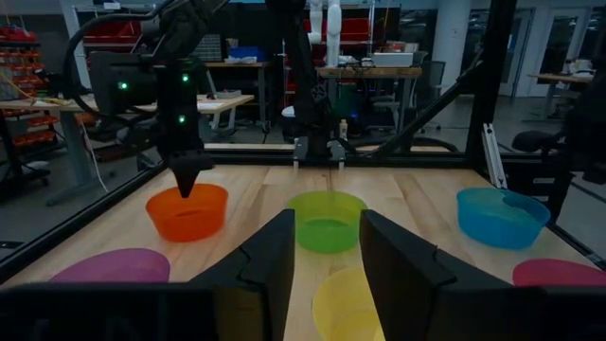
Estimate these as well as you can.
### What's nearer the camera in this picture, the spot at pixel [579, 36] or the spot at pixel [384, 83]?
the spot at pixel [384, 83]

### Please compare the spot at pixel [277, 119] and the spot at pixel [187, 176] and say which is nearer to the camera.
the spot at pixel [187, 176]

### The spot at pixel [94, 188] is how far from the camera?
~254 cm

### How far away does the spot at pixel [111, 93] sit from the point where this was shot?
~36 cm

### Compute the depth of the spot at pixel [233, 152] in camera coordinates.
~79 cm

### What's the distance between the spot at pixel [233, 152] and the spot at pixel [579, 36]?
~615 cm

### how far the spot at pixel [384, 83] from the spot at pixel [277, 119]
~152 cm

